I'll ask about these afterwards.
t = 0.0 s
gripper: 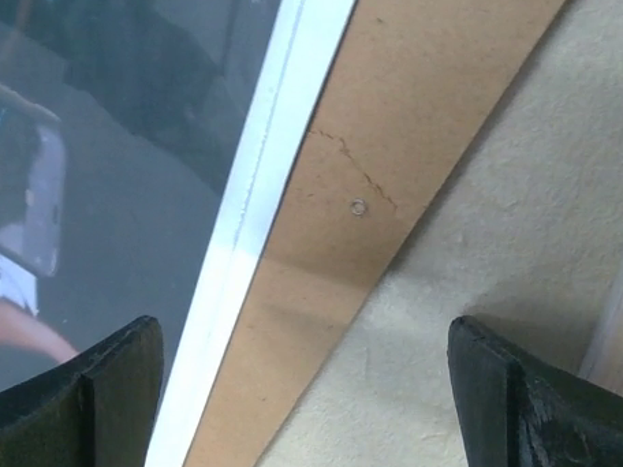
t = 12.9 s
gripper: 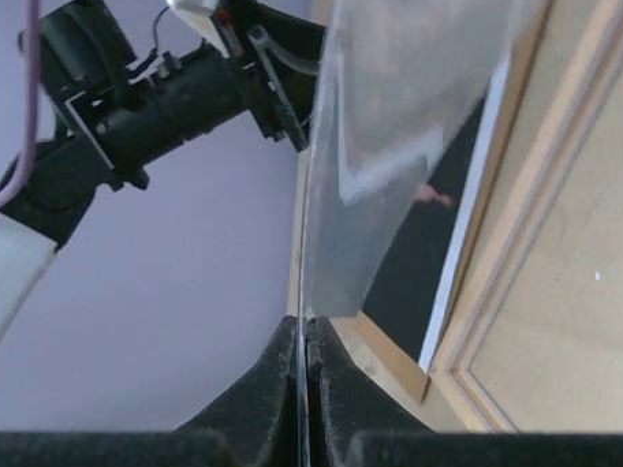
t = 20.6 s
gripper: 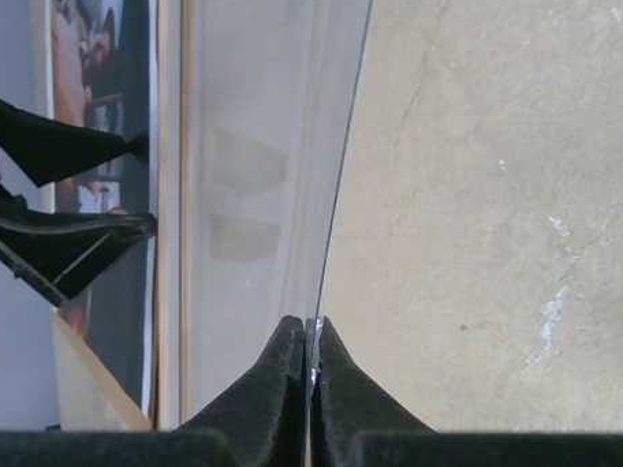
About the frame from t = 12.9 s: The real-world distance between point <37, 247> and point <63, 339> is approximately 37 centimeters.
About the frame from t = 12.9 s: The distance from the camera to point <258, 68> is 42 centimeters.
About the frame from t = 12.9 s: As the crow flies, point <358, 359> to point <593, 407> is 30 centimeters.
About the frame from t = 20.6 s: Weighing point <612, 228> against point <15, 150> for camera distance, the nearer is point <612, 228>.
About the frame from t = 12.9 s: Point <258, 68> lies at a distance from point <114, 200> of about 39 centimeters.
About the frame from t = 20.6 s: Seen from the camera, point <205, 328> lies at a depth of 38 centimeters.
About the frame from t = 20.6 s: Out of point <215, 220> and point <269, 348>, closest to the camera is point <269, 348>.
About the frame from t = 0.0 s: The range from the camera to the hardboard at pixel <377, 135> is 14 centimeters.
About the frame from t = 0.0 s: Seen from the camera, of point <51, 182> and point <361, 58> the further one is point <51, 182>.
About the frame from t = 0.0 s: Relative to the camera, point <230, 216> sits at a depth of 17 centimeters.
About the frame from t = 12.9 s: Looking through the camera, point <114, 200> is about 74 centimeters away.
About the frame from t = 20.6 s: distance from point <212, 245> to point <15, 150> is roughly 17 centimeters
